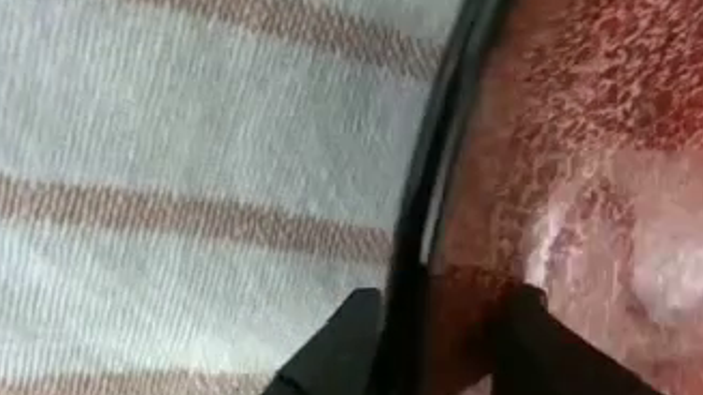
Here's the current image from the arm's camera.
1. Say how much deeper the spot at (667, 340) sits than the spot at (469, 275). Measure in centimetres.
3.5 cm
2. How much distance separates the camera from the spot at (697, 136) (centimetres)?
12.7 cm
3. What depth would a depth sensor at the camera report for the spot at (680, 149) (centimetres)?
12.5 cm
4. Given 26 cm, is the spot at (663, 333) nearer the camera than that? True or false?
true
